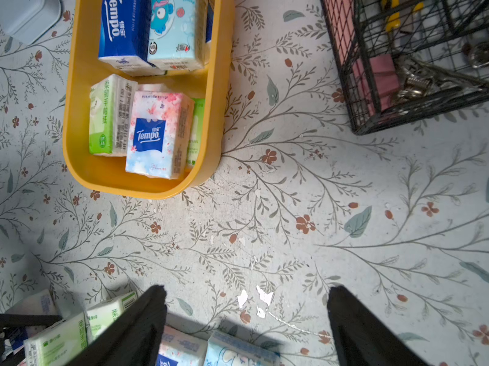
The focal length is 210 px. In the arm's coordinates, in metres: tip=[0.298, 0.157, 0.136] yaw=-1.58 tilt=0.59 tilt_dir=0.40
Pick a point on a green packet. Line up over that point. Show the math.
Green packet: at (112, 92)
Where the gripper would land: (282, 239)
Error right in the picture ~ -0.153 m
Error up in the picture ~ 0.137 m
Picture right, in the arm's axes = (cos(yaw), sin(yaw)) = (cos(-1.58), sin(-1.58)) = (-0.009, -1.000)
Picture up, in the arm's axes = (-sin(yaw), cos(yaw)) = (1.000, -0.009)
Move = error right * picture right + error up * picture up = -0.153 * (-0.009, -1.000) + 0.137 * (1.000, -0.009) = (0.138, 0.152) m
Goal = tip + move = (0.298, 0.157) + (0.138, 0.152) = (0.436, 0.309) m
Length of the move = sqrt(0.138**2 + 0.152**2) = 0.205 m
Lined up to begin with (within 0.02 m)? 0.205 >= 0.02, so no
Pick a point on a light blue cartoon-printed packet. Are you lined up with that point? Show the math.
Light blue cartoon-printed packet: at (230, 351)
Where the gripper would land: (282, 239)
Error right in the picture ~ -0.049 m
Error up in the picture ~ -0.101 m
Picture right, in the arm's axes = (cos(yaw), sin(yaw)) = (cos(-1.58), sin(-1.58)) = (-0.009, -1.000)
Picture up, in the arm's axes = (-sin(yaw), cos(yaw)) = (1.000, -0.009)
Move = error right * picture right + error up * picture up = -0.049 * (-0.009, -1.000) + (-0.101) * (1.000, -0.009) = (-0.101, 0.050) m
Goal = tip + move = (0.298, 0.157) + (-0.101, 0.050) = (0.197, 0.207) m
Length of the move = sqrt((-0.101)**2 + 0.050**2) = 0.113 m
Lined up (within 0.02 m)? 0.113 >= 0.02, so no
